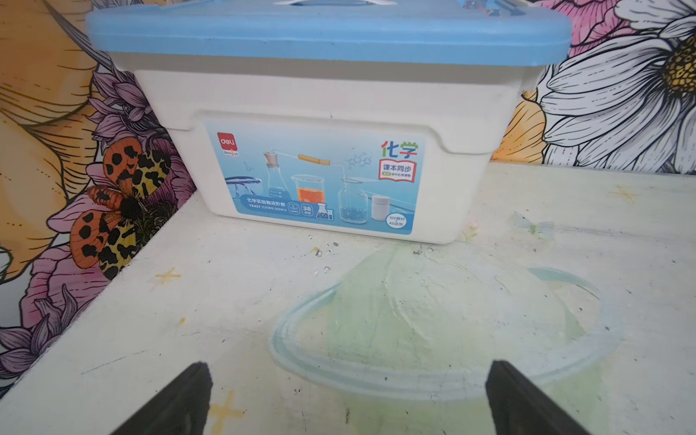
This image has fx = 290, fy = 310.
Find the depth of pixel <370, 165>. Use mm. Roughly is fine. Answer in a sentence. Answer: I'd estimate 225 mm.
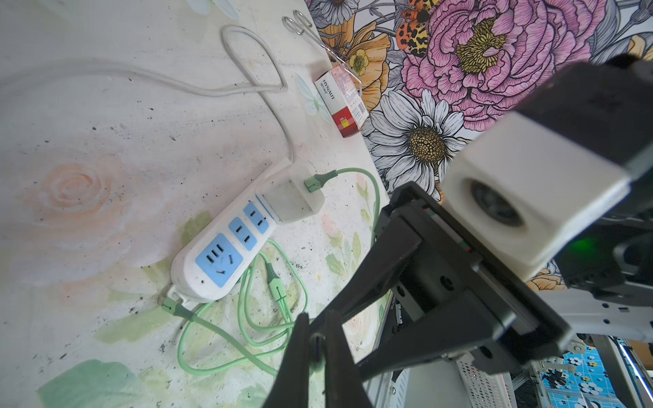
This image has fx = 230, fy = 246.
Find the depth of pixel <136, 283>. Use mm. Roughly is fine. Answer in a sentence. Answer: I'd estimate 183 mm.
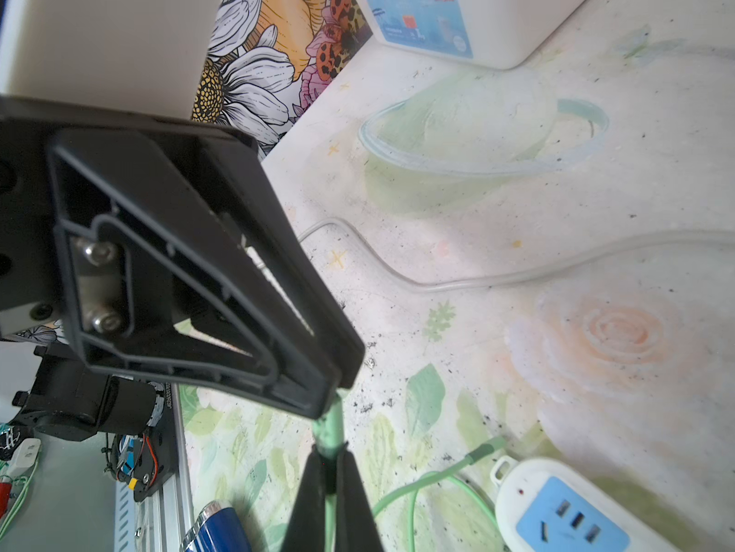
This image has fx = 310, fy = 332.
Find the depth of pixel <368, 306>. Use mm. Roughly is fine. Answer in a sentence. Answer: I'd estimate 306 mm.
